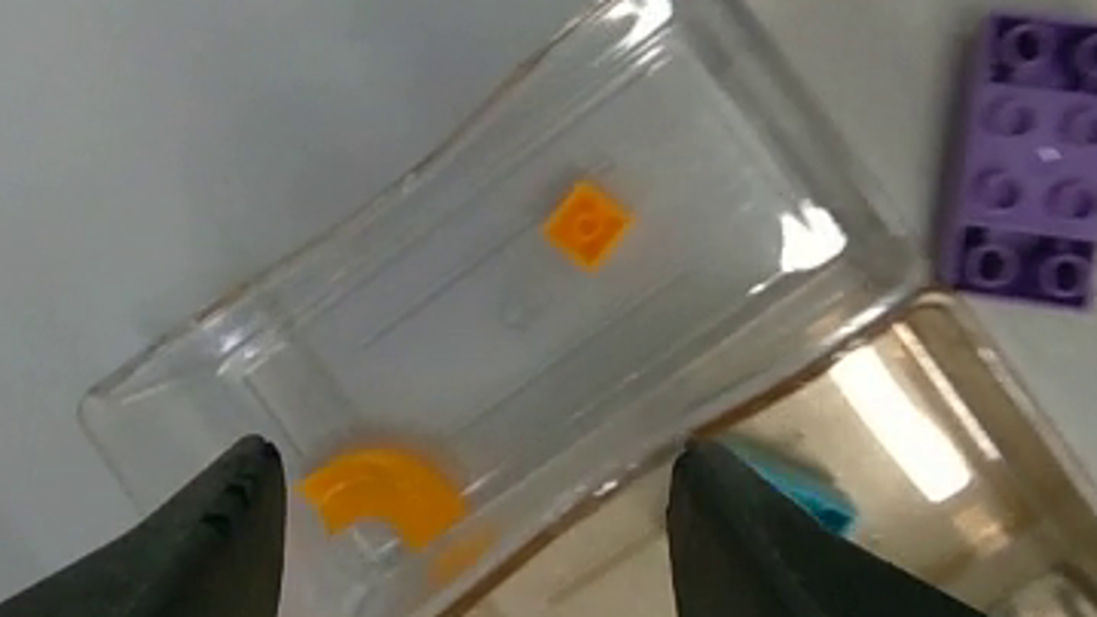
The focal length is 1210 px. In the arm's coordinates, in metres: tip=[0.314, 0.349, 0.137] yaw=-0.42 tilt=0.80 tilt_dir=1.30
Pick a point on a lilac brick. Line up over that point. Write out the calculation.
Lilac brick: pixel (1043, 117)
Where the gripper would land: (574, 338)
Gap right in the image: about 0.104 m
Gap up in the image: about 0.052 m
Image right, in the arm's axes = (cos(yaw), sin(yaw)) = (cos(-0.42), sin(-0.42)) = (0.913, -0.408)
Image up, in the arm's axes = (-sin(yaw), cos(yaw)) = (0.408, 0.913)
Move = gap right * image right + gap up * image up = 0.104 * (0.913, -0.408) + 0.052 * (0.408, 0.913) = (0.116, 0.005) m
Target = tip + move = (0.314, 0.349) + (0.116, 0.005) = (0.430, 0.354) m
Distance to move = sqrt(0.116^2 + 0.005^2) = 0.116 m
Lined up already (within 0.02 m)? 0.116 >= 0.02, so no
